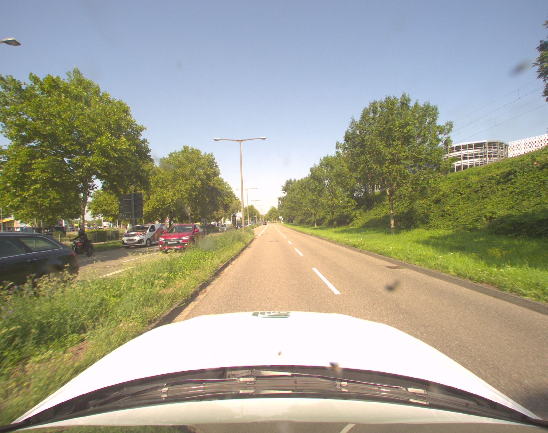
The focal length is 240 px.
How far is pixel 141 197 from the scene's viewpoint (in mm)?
24685

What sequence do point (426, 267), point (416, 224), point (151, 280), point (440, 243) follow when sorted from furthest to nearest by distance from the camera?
point (416, 224) > point (440, 243) > point (426, 267) > point (151, 280)

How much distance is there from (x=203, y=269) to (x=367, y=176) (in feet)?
45.9

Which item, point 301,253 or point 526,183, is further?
point 526,183

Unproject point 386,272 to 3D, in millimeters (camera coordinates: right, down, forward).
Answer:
(3383, 1657, 7135)

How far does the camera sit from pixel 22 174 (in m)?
15.7

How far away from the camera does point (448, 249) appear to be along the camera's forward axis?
9.15 metres

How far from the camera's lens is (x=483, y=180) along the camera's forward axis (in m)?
17.5

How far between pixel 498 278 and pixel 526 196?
12.0 m

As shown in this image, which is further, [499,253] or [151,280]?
[499,253]

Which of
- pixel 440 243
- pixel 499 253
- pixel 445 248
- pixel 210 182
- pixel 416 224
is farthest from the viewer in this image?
pixel 210 182

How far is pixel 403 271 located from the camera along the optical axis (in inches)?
287

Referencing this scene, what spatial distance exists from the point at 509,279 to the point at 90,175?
23.9m

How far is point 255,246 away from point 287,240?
5.41 m

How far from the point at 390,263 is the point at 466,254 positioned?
235 centimetres

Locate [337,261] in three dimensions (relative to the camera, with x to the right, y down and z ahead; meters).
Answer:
(2.38, 1.70, 8.95)

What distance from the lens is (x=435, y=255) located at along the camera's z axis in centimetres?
736

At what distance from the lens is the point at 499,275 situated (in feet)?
17.0

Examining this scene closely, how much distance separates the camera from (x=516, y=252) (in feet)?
25.4

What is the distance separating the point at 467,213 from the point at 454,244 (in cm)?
679

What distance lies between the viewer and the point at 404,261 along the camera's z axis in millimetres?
8189

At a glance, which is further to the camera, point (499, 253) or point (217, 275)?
point (499, 253)

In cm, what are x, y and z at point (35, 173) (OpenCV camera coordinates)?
(-1536, -275, 1479)
